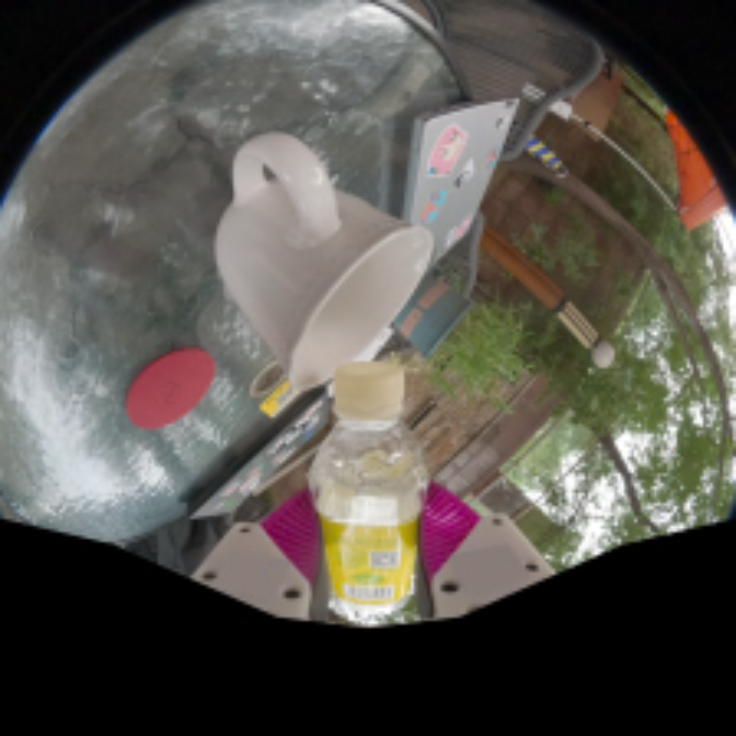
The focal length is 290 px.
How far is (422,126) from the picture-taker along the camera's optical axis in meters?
0.161

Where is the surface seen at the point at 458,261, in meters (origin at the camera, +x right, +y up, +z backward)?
(0.292, 0.345, -0.870)

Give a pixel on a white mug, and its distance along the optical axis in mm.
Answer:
[323, 264], 93 mm

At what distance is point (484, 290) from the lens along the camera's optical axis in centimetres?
285.3

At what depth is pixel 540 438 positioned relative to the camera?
303.6cm

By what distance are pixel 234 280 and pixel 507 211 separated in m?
3.621

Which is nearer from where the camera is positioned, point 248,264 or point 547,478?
point 248,264

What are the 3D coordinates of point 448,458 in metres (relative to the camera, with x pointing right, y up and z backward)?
(1.016, -1.188, -3.474)

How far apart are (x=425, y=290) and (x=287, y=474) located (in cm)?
471.6

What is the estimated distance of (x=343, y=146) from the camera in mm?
155

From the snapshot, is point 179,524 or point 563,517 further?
point 563,517

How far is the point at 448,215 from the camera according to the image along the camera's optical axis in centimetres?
35.9

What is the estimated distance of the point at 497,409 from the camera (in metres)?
3.188

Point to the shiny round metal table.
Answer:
[116,248]

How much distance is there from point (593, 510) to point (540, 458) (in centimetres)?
119.8

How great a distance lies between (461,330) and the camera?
1.591 feet

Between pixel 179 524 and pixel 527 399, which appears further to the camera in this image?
pixel 527 399

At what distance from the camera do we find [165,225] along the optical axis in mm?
103

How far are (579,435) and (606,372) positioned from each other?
0.995m
